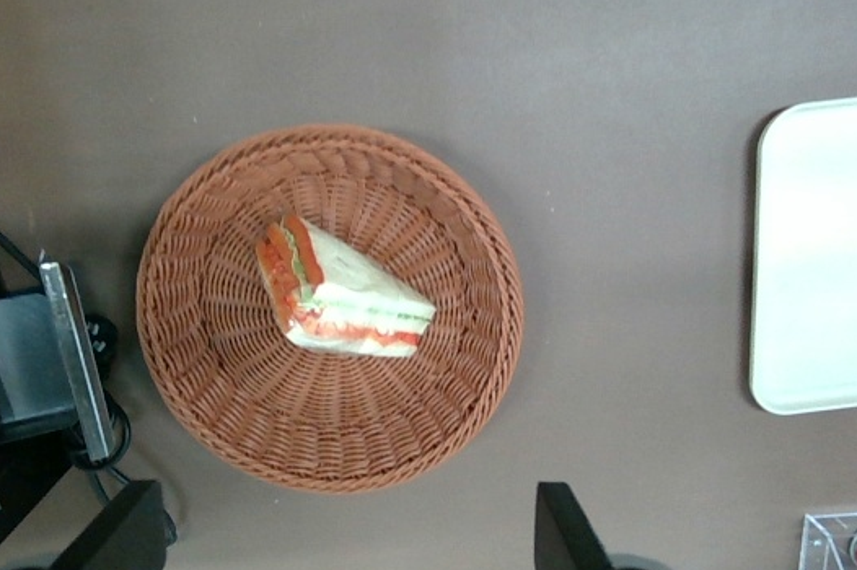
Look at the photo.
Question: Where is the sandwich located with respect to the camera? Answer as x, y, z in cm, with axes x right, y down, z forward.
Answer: (-4.1, 0.3, 39.8)

